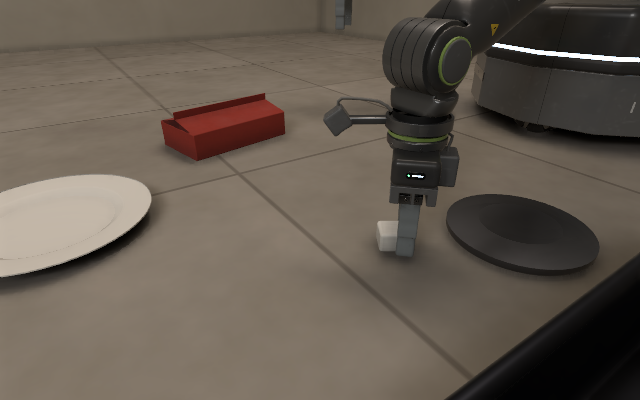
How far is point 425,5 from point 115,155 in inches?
73.12

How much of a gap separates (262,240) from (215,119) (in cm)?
36.1

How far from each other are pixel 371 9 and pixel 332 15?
41.7cm

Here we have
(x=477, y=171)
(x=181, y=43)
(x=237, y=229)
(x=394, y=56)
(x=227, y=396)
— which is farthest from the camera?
(x=181, y=43)

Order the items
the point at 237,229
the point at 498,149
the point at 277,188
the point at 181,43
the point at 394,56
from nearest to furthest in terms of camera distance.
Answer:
1. the point at 394,56
2. the point at 237,229
3. the point at 277,188
4. the point at 498,149
5. the point at 181,43

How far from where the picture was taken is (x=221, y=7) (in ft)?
7.957

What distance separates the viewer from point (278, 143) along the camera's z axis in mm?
812

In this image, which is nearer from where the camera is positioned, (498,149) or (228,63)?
(498,149)

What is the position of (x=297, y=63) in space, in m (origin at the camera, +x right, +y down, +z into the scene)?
(-0.097, -0.586, 1.670)

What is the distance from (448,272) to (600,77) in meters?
0.554

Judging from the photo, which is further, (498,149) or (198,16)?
(198,16)

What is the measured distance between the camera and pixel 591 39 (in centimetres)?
70.6

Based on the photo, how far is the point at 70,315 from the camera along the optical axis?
1.267 ft

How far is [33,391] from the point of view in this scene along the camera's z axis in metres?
0.313

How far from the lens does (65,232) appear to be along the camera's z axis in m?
0.508

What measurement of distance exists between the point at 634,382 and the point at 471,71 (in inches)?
55.26

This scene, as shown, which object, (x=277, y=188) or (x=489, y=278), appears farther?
(x=277, y=188)

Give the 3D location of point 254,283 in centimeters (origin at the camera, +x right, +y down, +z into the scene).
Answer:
(-7.2, 9.2, 42.8)

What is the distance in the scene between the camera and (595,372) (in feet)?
1.017

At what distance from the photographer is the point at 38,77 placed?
1412 mm

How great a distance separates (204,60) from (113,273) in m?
1.504

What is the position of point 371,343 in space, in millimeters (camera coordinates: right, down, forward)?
(47, 131, 356)

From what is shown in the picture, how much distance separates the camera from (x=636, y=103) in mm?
716
